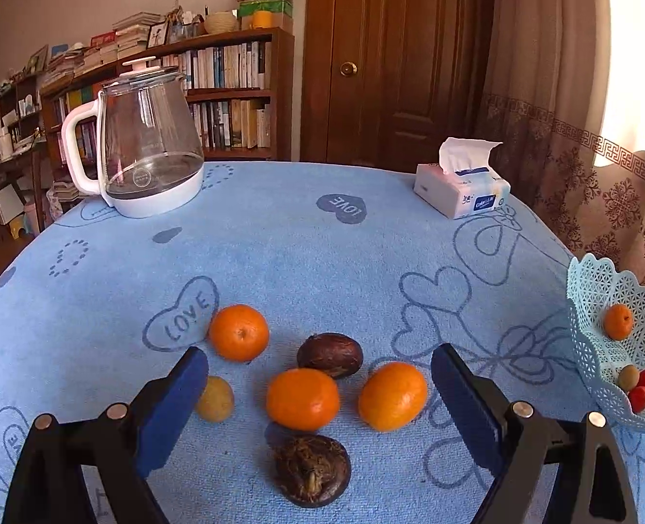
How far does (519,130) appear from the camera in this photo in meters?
0.780

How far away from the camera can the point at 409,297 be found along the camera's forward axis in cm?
25.1

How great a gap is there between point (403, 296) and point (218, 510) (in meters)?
0.216

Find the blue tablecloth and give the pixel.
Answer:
(322,255)

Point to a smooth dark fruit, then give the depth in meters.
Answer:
(330, 355), 0.167 meters

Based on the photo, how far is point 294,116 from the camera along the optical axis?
128.1cm

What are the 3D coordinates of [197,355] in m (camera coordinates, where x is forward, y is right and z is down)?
(0.100, -0.046, 0.035)

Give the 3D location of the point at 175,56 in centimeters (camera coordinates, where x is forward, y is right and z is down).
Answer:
(98.7, -65.8, -93.2)

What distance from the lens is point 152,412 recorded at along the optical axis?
6.5 cm

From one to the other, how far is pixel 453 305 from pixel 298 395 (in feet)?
0.541

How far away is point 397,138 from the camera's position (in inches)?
49.82

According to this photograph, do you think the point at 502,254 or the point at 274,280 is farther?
the point at 502,254

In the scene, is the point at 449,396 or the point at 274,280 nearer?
the point at 449,396

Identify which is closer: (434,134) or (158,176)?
(158,176)

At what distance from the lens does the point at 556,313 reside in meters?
0.237

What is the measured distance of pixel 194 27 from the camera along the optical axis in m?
0.896

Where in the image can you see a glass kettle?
(148, 138)

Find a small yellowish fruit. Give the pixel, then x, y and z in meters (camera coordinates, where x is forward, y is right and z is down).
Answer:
(216,398), at (0.149, -0.061, 0.078)

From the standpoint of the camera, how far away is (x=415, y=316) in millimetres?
234

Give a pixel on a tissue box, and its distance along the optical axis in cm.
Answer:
[463, 187], 35.0 cm

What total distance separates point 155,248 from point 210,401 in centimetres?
19.8

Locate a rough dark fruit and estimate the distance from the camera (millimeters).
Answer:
(312, 468), 119 millimeters

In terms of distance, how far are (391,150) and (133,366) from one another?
4.446 feet
